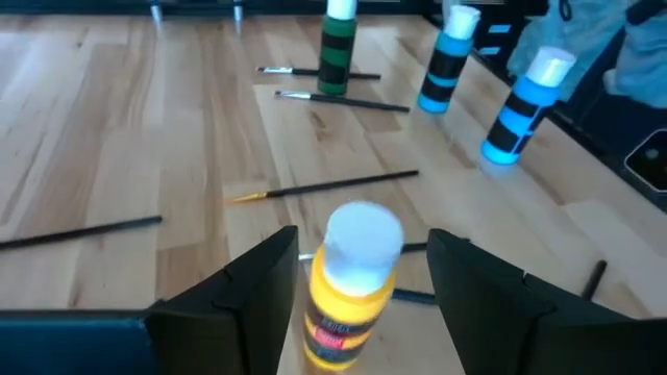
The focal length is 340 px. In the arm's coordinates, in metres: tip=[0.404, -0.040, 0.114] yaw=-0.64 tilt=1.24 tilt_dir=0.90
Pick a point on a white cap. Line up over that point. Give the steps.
White cap: pixel (365, 230)
Going straight down, the gripper lands at: (366, 251)
Error right in the image: about 0.000 m
Error up in the image: about 0.008 m
Image right, in the arm's axes = (cos(yaw), sin(yaw)) = (cos(-0.64), sin(-0.64)) = (0.802, -0.597)
Image up, in the arm's axes = (-sin(yaw), cos(yaw)) = (0.597, 0.802)
Move = error right * image right + error up * image up = 0.000 * (0.802, -0.597) + 0.008 * (0.597, 0.802) = (0.005, 0.006) m
New position = tip + move = (0.404, -0.040) + (0.005, 0.006) = (0.409, -0.034) m
Distance to move = sqrt(0.005^2 + 0.006^2) = 0.008 m
Lined up before moving (within 0.02 m)? 0.008 < 0.02, so yes
